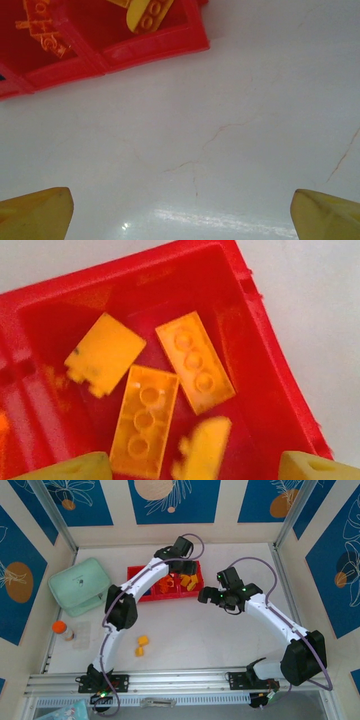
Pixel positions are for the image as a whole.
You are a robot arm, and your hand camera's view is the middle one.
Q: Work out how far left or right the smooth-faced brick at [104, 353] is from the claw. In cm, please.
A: 5.2 centimeters left
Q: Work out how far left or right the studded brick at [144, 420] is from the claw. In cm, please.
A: 3.0 centimeters left
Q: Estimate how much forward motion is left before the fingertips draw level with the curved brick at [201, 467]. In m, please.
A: 0.067 meters
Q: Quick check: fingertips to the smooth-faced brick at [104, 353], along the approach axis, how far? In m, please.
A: 0.095 meters
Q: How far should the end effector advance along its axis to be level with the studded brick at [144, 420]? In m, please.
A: 0.085 meters
